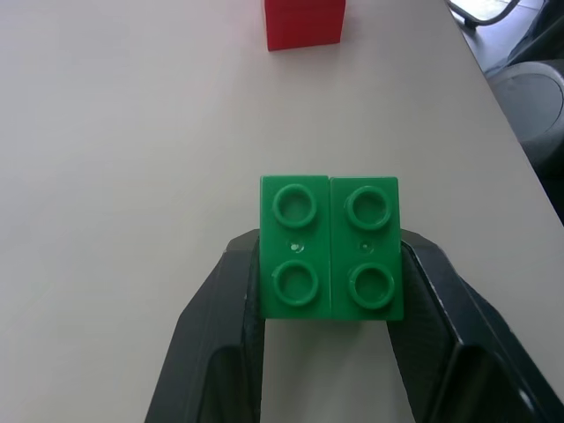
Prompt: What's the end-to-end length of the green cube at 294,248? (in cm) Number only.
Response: 3.3

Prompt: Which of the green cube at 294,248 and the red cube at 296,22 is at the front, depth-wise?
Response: green cube

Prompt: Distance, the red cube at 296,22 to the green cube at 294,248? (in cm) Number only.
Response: 11.7

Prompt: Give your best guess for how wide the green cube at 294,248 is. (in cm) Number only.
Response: 1.6

